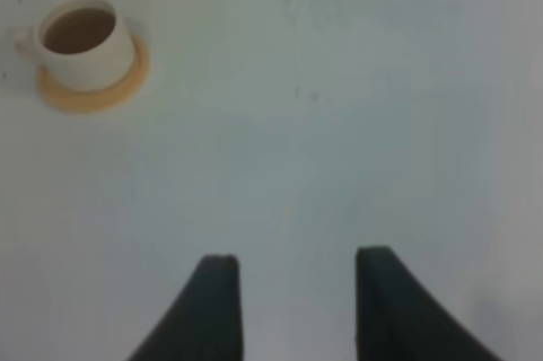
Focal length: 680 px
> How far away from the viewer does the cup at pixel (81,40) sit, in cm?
About 47.5cm.
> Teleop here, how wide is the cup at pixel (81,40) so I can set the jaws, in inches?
About 2.3in.
